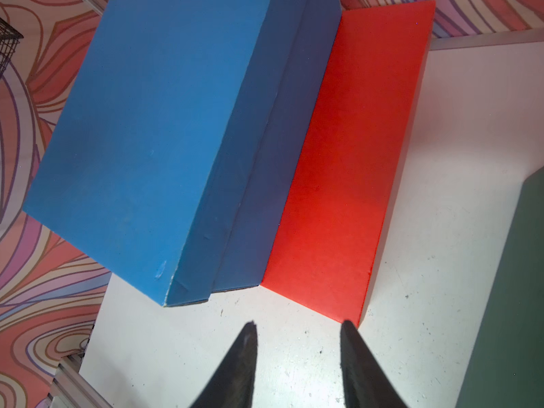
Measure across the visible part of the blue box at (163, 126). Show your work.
Physical span ≈ 27.1 cm
Endpoints: (68, 97), (294, 166)
Apparent span = sqrt((294 - 68)^2 + (166 - 97)^2) = 236 px
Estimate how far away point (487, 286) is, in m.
0.275
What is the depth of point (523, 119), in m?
0.303
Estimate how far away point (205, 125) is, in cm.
17.5
